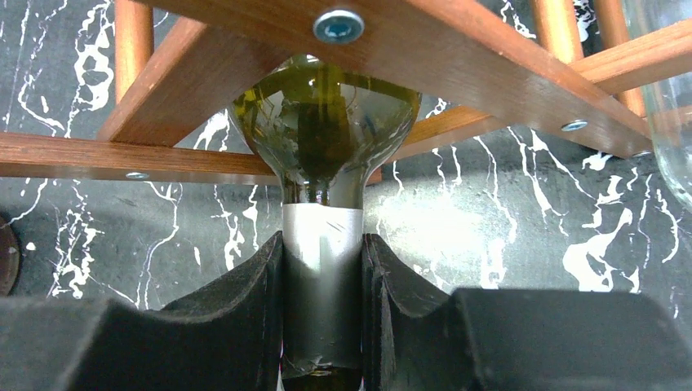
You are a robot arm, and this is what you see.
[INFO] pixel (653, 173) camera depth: 7.8 inches
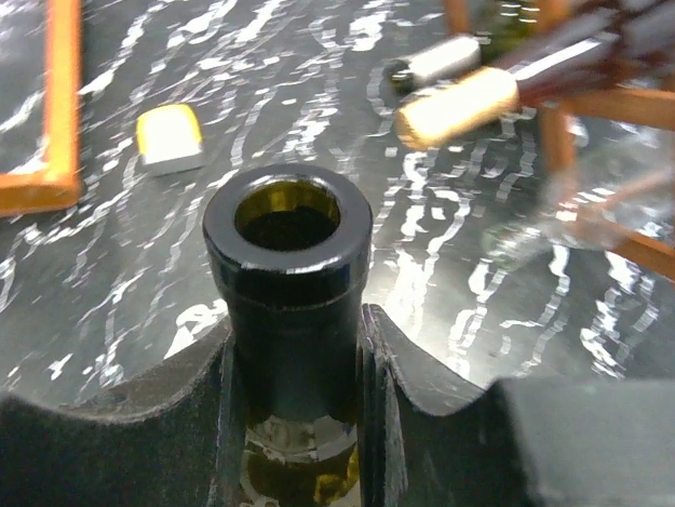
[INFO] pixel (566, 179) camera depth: 13.0 inches
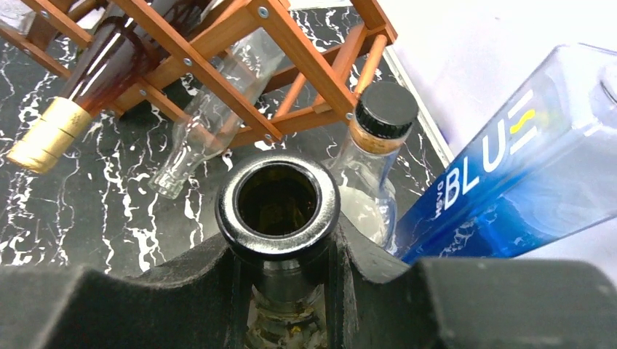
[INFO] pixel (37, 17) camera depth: 12.8 inches
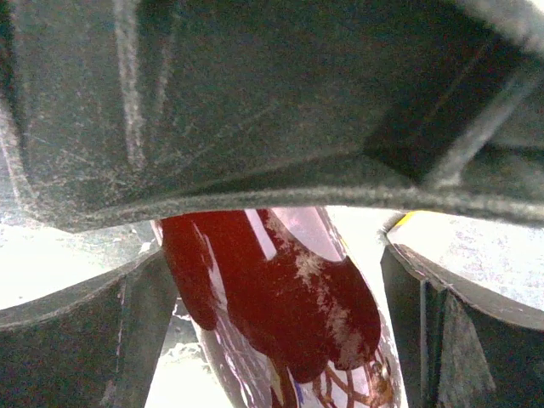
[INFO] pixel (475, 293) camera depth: 3.4 inches
